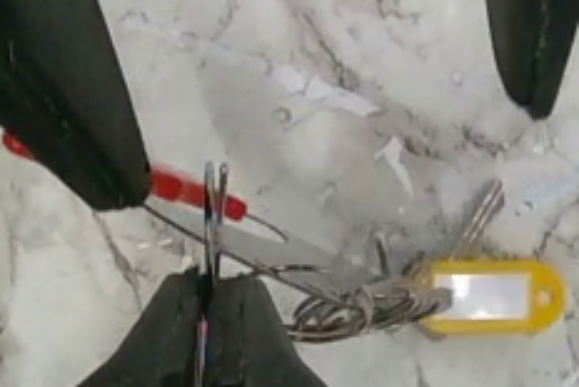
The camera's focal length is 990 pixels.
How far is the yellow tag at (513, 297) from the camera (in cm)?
29.8
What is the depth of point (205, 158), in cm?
32.8
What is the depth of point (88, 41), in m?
0.133
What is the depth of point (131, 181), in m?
0.135
